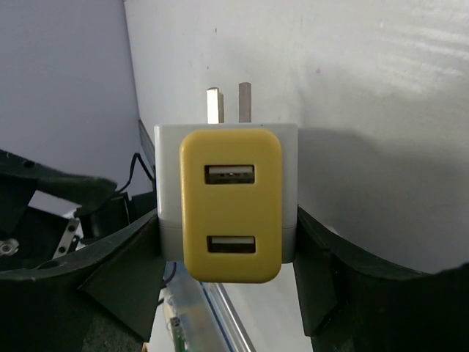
how far away is the white socket block from the camera in this shot
Tell me briefly.
The range from the camera to the white socket block is 11.4 cm.

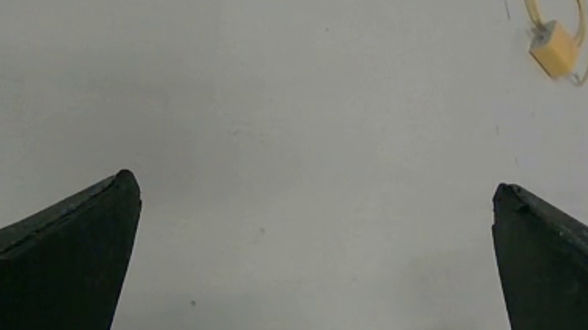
how far away is the yellow plug at (x=555, y=52) from the camera in this shot
Tell me briefly.
The range from the camera to the yellow plug at (x=555, y=52) is 62.3 cm.

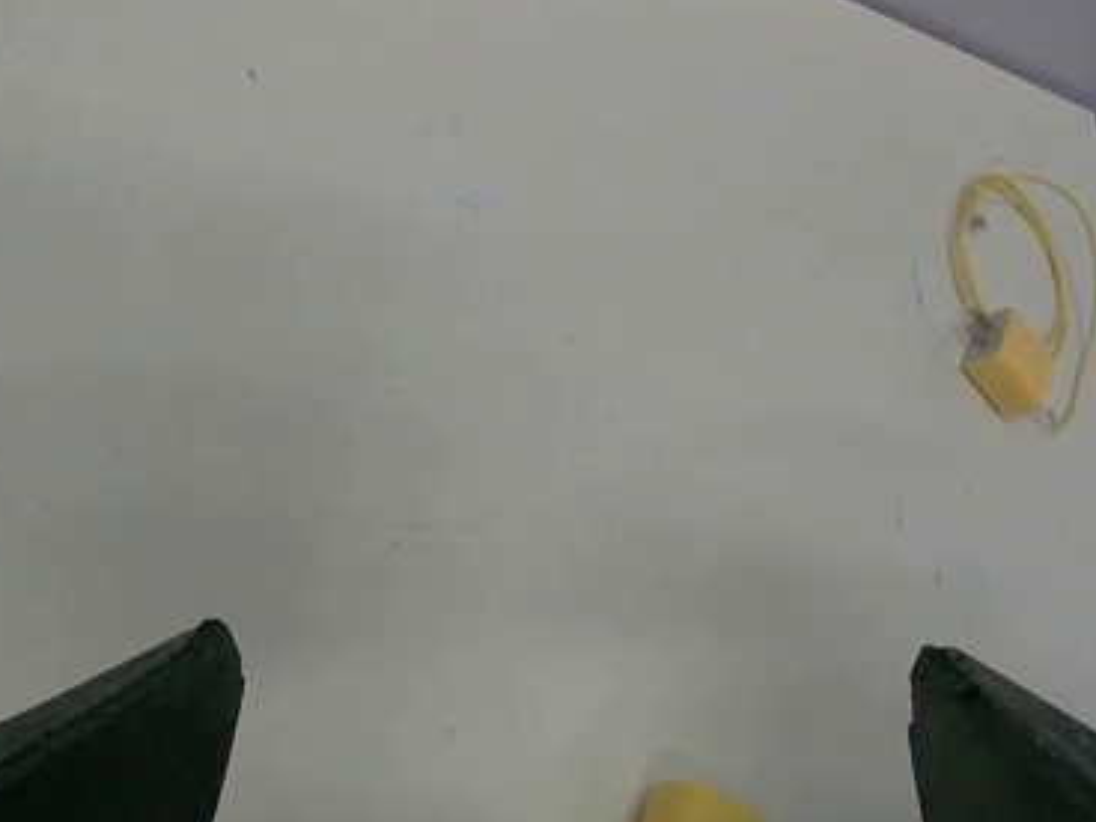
how far away is the yellow plug at (x=1011, y=361) from the camera in this shot
Tell me briefly.
The range from the camera to the yellow plug at (x=1011, y=361) is 61.6 cm.

